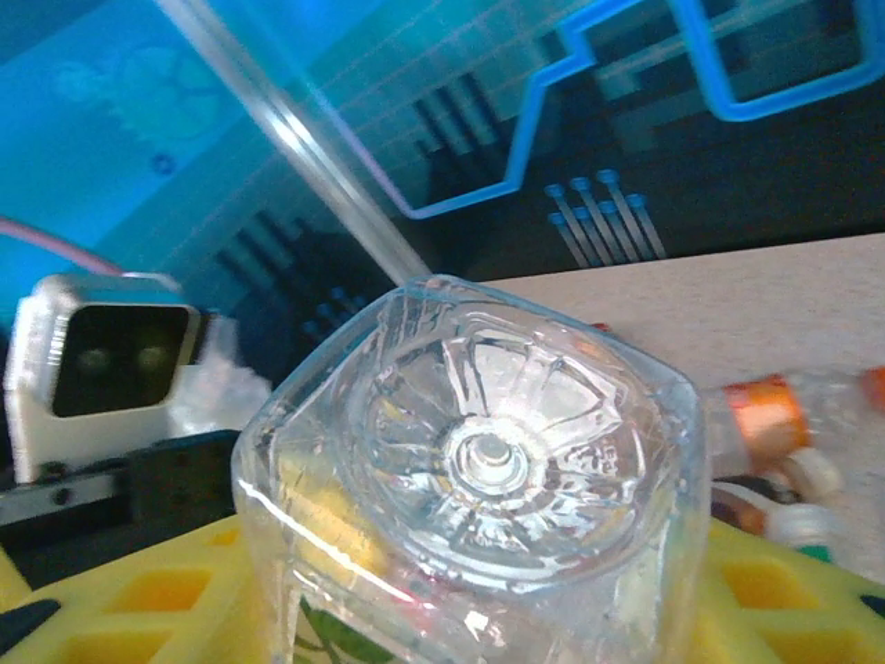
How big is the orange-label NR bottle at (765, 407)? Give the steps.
Real size ~ 5.5 cm
Endpoints: (756, 381), (784, 456)
Size in the image = sqrt((784 - 756)**2 + (456 - 381)**2) = 80 px
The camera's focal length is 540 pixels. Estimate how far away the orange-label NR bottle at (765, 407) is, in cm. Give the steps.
Depth = focal length * real size / size in the image = 540 * 5.5 / 80 = 37.1 cm
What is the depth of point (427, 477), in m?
0.078
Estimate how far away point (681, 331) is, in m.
0.552
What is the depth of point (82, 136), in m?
0.643
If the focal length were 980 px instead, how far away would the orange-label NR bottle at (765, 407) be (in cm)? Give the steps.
Depth = focal length * real size / size in the image = 980 * 5.5 / 80 = 67.4 cm
